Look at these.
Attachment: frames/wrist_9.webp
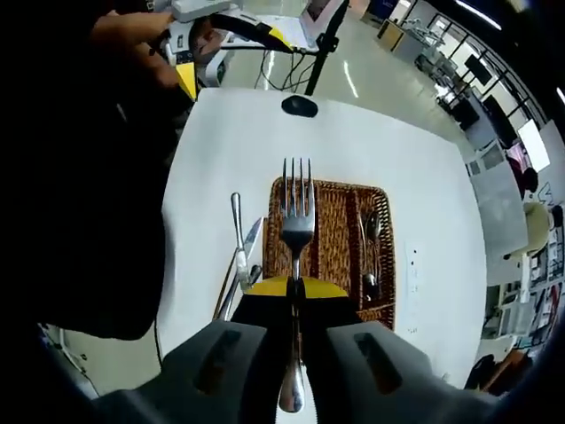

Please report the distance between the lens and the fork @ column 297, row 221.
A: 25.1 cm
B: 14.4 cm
B
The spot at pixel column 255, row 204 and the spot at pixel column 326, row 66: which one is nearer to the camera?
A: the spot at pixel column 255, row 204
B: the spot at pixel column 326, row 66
A
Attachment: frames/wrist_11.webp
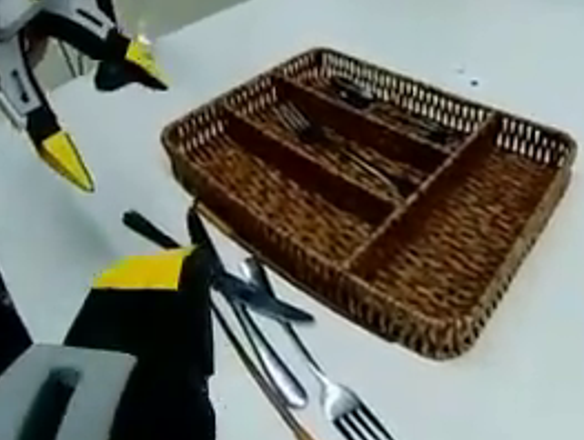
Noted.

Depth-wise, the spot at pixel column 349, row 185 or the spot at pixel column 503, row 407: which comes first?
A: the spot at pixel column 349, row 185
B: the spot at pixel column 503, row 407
B
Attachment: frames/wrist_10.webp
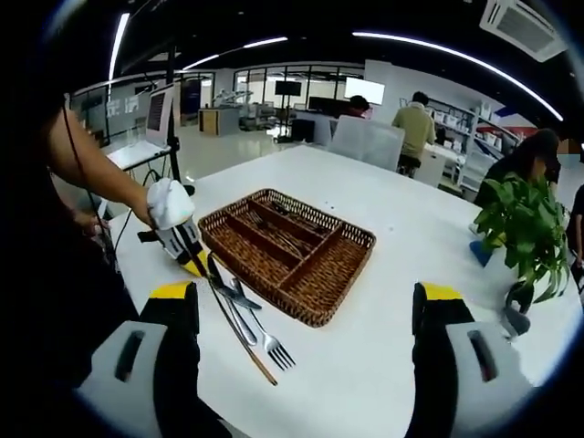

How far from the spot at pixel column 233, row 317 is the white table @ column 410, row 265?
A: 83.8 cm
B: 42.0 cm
B
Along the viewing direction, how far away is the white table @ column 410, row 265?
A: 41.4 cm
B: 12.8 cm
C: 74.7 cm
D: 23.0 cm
A
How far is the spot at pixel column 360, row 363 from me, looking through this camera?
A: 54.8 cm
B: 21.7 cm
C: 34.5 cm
B
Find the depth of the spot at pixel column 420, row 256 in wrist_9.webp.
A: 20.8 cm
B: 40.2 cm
B
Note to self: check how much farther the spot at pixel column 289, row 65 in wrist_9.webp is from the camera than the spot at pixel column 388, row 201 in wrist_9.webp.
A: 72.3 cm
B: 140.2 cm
B
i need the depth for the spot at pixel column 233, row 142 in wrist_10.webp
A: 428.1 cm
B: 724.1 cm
A
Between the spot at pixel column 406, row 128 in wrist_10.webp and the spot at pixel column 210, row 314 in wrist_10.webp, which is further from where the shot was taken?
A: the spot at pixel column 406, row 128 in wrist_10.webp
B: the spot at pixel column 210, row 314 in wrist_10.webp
A
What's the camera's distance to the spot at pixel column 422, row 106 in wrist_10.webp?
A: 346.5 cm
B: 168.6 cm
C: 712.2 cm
B
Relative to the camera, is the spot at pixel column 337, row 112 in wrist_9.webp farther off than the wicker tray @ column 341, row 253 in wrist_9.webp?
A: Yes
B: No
A
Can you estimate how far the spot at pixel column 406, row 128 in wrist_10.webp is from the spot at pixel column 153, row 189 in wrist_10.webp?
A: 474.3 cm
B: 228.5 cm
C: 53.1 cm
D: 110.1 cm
B
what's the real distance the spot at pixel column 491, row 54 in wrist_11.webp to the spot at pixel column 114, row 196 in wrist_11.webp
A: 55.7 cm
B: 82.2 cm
A
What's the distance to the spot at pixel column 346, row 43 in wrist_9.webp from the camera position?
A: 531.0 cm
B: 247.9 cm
B
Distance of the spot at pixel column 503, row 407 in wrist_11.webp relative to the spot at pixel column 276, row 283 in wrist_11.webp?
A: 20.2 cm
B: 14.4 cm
A
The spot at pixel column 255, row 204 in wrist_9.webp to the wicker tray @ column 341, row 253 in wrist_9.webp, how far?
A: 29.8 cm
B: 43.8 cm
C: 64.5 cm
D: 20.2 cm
D
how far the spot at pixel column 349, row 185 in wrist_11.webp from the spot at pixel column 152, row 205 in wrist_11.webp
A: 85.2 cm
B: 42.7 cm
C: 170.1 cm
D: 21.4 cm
D
